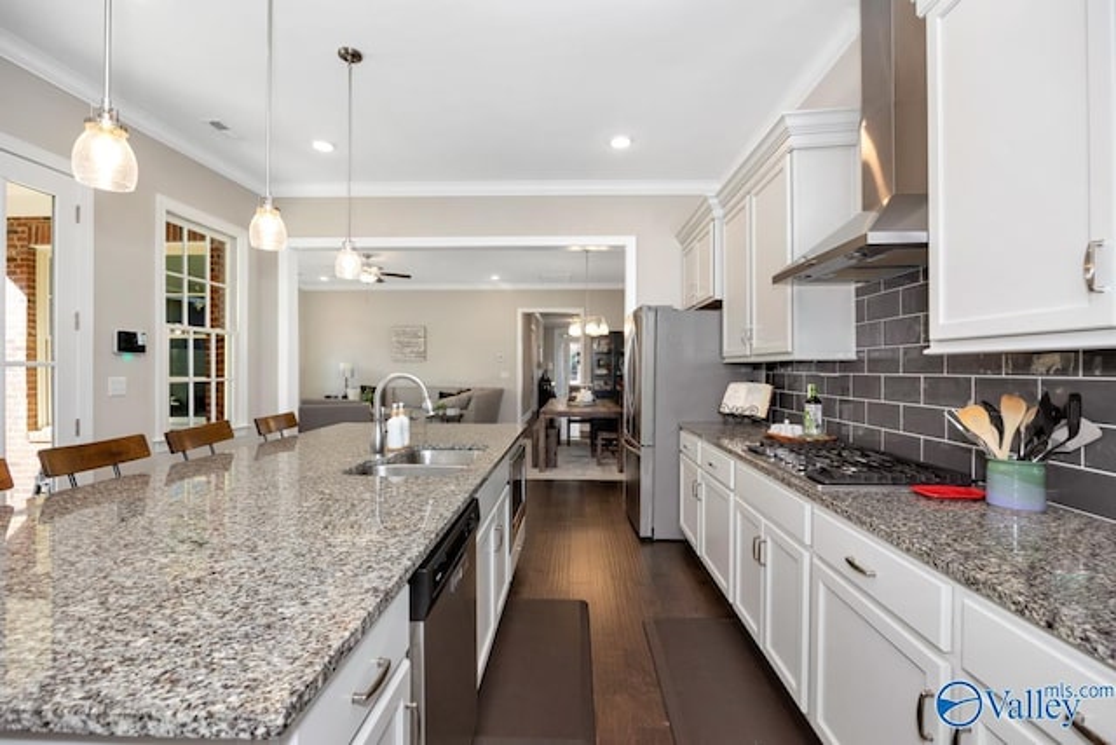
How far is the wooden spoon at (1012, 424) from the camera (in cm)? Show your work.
Edge pixels: (1004, 393), (1007, 454)
Actual size across the view ≈ 15.4 cm
Size in pixels = sqrt((1007 - 1004)^2 + (454 - 393)^2) = 61 px
Focal length ≈ 500 px
Depth = focal length * actual size / size in pixels = 500 * 15.4 / 61 = 126.2 cm
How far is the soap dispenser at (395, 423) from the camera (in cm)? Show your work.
Edge pixels: (396, 402), (396, 450)
Actual size across the view ≈ 20.4 cm
Size in pixels = 450 - 402 = 48 px
Depth = focal length * actual size / size in pixels = 500 * 20.4 / 48 = 212.5 cm
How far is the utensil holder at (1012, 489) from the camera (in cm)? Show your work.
Edge pixels: (985, 486), (1046, 486)
Actual size across the view ≈ 15.1 cm
Size in pixels = 1046 - 985 = 61 px
Depth = focal length * actual size / size in pixels = 500 * 15.1 / 61 = 123.8 cm
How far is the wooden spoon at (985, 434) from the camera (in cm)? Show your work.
Edge pixels: (963, 406), (1007, 458)
Actual size across the view ≈ 17.6 cm
Size in pixels = sqrt((1007 - 963)^2 + (458 - 406)^2) = 68 px
Depth = focal length * actual size / size in pixels = 500 * 17.6 / 68 = 129.4 cm
